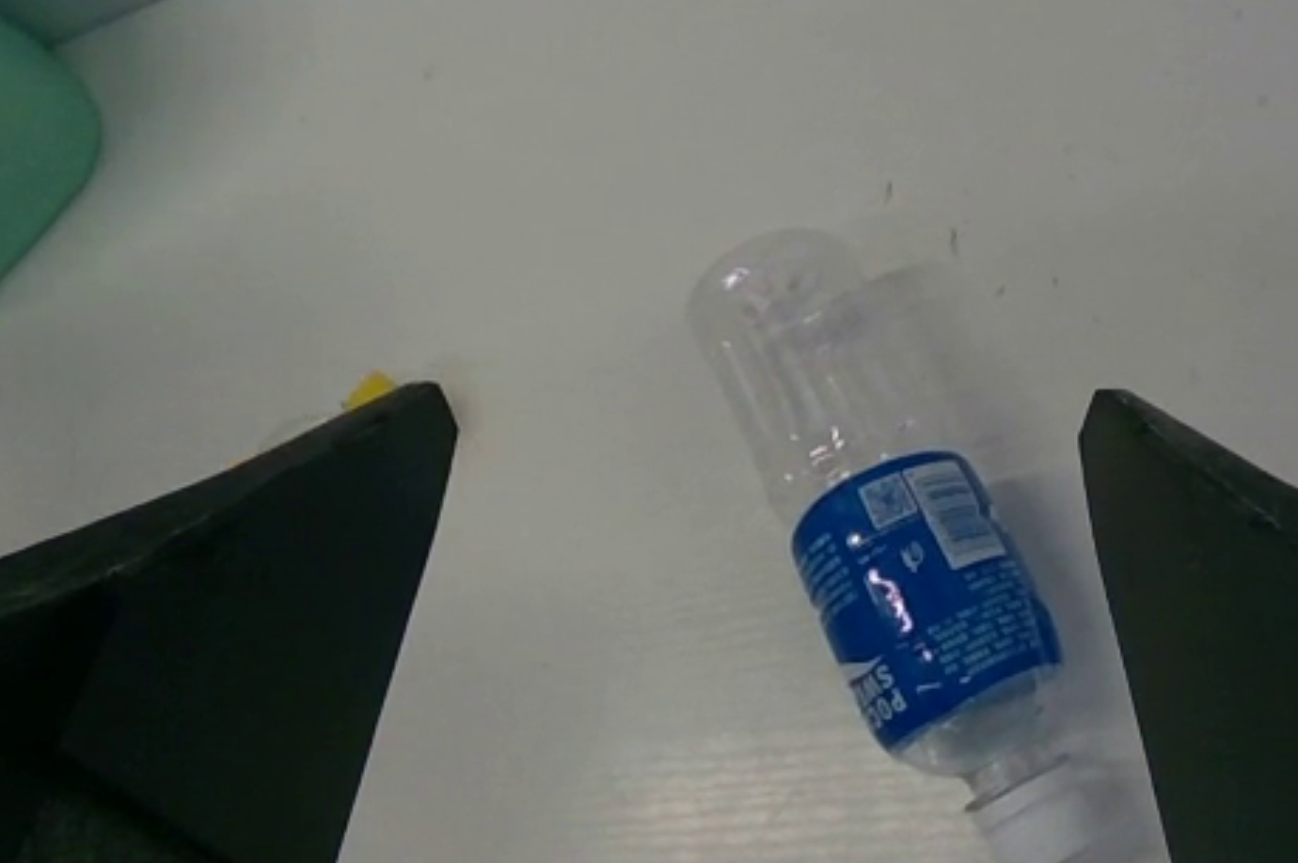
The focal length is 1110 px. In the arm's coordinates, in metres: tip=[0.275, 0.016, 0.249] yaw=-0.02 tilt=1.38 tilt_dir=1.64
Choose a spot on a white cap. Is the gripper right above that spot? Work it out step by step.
White cap: at (1034, 827)
Going straight down, the gripper lands at: (1055, 646)
Gap right in the image: about -0.010 m
Gap up in the image: about -0.046 m
Image right, in the arm's axes = (cos(yaw), sin(yaw)) = (cos(-0.02), sin(-0.02)) = (1.000, -0.020)
Image up, in the arm's axes = (-sin(yaw), cos(yaw)) = (0.020, 1.000)
Move = gap right * image right + gap up * image up = -0.010 * (1.000, -0.020) + (-0.046) * (0.020, 1.000) = (-0.011, -0.046) m
New position = tip + move = (0.275, 0.016) + (-0.011, -0.046) = (0.264, -0.030) m
Distance to move = sqrt((-0.011)^2 + (-0.046)^2) = 0.047 m
Lined up (within 0.02 m)? 0.047 >= 0.02, so no
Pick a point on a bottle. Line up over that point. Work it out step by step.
Bottle: at (938, 630)
Going straight down, the gripper lands at: (1055, 646)
Gap right in the image: about -0.028 m
Gap up in the image: about 0.002 m
Image right, in the arm's axes = (cos(yaw), sin(yaw)) = (cos(-0.02), sin(-0.02)) = (1.000, -0.020)
Image up, in the arm's axes = (-sin(yaw), cos(yaw)) = (0.020, 1.000)
Move = gap right * image right + gap up * image up = -0.028 * (1.000, -0.020) + 0.002 * (0.020, 1.000) = (-0.028, 0.003) m
New position = tip + move = (0.275, 0.016) + (-0.028, 0.003) = (0.247, 0.019) m
Distance to move = sqrt((-0.028)^2 + 0.003^2) = 0.028 m
Lined up already (within 0.02 m)? 0.028 >= 0.02, so no
